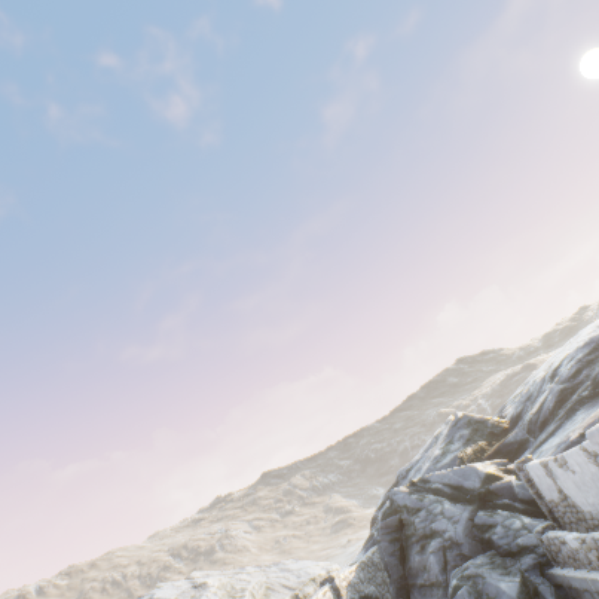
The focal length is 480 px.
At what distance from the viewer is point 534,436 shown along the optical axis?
88.0 feet

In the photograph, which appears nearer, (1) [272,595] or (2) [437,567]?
(2) [437,567]

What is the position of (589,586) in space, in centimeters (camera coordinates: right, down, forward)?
(853, 830, 1458)

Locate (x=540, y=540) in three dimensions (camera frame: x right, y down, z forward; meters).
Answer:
(8.45, 8.29, 17.27)

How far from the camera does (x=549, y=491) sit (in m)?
17.1

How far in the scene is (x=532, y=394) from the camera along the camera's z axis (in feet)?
98.8

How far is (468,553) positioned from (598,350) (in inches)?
589

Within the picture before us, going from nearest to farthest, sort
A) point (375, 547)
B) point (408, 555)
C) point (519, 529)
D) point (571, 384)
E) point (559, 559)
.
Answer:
point (559, 559), point (519, 529), point (408, 555), point (375, 547), point (571, 384)

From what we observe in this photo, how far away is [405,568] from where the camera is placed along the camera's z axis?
22180 mm

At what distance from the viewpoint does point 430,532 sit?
20517mm

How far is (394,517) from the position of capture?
2279cm

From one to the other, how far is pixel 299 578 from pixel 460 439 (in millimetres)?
11673

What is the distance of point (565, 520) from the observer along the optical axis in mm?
16980

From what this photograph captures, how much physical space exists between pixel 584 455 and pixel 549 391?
14.9 metres

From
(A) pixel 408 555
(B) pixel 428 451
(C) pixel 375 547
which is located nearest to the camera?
(A) pixel 408 555

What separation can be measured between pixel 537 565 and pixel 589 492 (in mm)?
4468

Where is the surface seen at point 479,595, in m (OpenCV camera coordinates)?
(6.40, 10.32, 17.74)

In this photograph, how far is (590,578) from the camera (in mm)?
14264

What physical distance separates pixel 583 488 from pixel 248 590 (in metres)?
17.6

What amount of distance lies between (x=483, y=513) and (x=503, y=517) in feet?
2.63

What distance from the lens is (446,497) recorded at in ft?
71.9

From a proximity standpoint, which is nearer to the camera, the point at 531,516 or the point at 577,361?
the point at 531,516

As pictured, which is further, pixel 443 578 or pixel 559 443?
pixel 559 443
